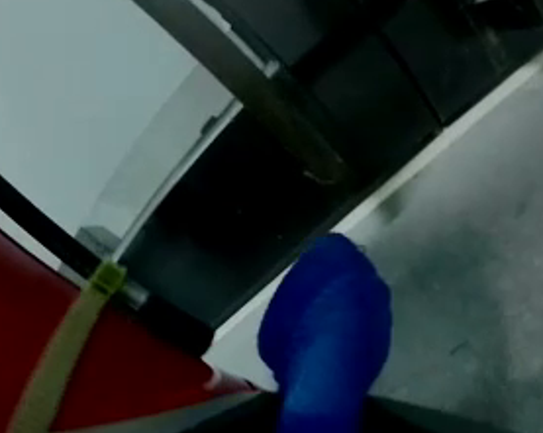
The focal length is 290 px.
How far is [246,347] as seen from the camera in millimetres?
314

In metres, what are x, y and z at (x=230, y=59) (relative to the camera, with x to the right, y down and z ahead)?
(-0.029, -0.105, 0.191)

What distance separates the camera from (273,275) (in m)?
0.358

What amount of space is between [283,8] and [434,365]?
30.8 centimetres

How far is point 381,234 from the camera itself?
0.838 feet

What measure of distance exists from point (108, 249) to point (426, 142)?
40.2cm

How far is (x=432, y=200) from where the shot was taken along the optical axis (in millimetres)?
230

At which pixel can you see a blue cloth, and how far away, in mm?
[324, 339], 88 mm

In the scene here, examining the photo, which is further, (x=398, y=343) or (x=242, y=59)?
(x=242, y=59)

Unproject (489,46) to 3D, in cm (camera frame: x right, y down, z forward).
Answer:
(21.9, -18.8, 24.2)

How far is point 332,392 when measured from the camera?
7.9 centimetres

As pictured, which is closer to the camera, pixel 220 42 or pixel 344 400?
pixel 344 400

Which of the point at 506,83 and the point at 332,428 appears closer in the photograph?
the point at 332,428

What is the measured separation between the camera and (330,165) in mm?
215

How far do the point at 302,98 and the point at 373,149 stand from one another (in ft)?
0.296

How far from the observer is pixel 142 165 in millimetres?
322

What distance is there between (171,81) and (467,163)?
28.9cm

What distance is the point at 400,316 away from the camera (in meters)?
0.177
